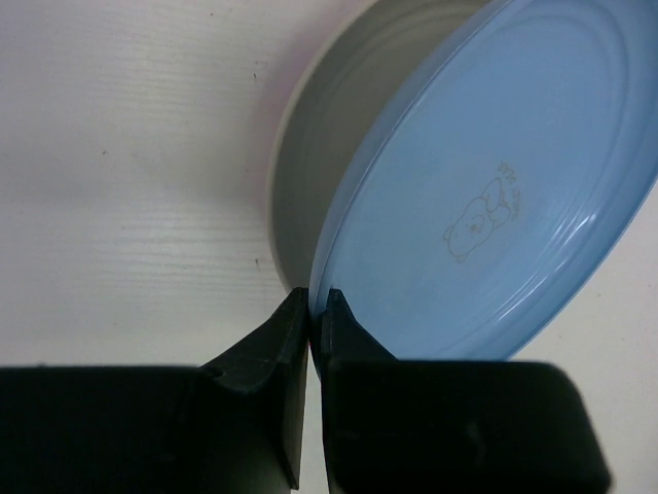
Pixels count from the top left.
How far from the camera would you say the surface at (41, 113) is? Give it in inches.
Answer:
Roughly 6.5 inches.
Do you think the surface at (101, 356) or the surface at (378, 309) is closer to the camera?
Answer:
The surface at (378, 309).
Is the surface at (297, 436) in excess of 6.6 inches from the lens?
Answer:
No.
Tell me the distance from the viewpoint to the surface at (507, 40). Give it in inches.
Answer:
Roughly 5.3 inches.
Which is the more faraway one, the surface at (24, 113) or the surface at (454, 336)?
Answer:
The surface at (454, 336).
Determine the distance from the surface at (454, 336) to the surface at (24, 113). Give it in inches.
Answer:
Roughly 8.6 inches.
